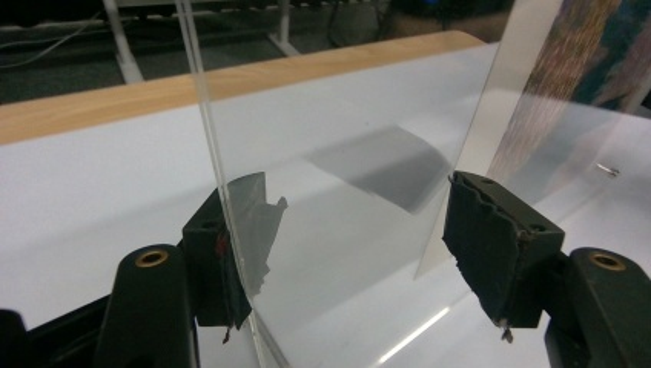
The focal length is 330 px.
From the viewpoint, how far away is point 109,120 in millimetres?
302

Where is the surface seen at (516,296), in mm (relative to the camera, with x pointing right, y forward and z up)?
(43, 74, -25)

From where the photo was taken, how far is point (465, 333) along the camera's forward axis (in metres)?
0.187

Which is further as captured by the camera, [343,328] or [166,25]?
[166,25]

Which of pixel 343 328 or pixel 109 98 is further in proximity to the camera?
pixel 109 98

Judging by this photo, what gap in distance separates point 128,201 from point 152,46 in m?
1.759

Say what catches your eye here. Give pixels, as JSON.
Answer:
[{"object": "clear pane", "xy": [338, 154]}]

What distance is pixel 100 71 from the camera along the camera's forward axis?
1459mm

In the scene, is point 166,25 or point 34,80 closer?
point 34,80

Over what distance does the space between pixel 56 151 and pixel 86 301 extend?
0.435ft

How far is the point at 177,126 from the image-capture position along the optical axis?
11.03 inches

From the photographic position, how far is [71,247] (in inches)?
7.58

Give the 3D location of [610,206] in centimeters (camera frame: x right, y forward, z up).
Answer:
(24.4, 28.3, -1.9)

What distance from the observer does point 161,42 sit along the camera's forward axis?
170.1cm

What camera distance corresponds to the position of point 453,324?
0.624 feet

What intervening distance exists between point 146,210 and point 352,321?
148 mm

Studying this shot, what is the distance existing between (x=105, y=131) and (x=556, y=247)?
0.302 meters

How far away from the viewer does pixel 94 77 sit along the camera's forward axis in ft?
4.670
